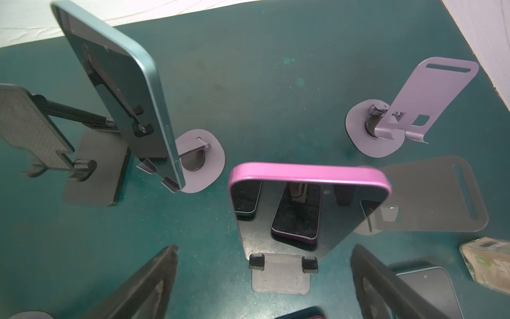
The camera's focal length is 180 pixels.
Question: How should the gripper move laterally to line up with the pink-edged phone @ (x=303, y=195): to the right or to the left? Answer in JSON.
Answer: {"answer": "right"}

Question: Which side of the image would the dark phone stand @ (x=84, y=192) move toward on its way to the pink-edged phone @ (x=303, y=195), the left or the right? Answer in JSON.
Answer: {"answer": "right"}

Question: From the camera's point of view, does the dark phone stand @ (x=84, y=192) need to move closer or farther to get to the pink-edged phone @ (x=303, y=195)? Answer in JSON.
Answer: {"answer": "closer"}

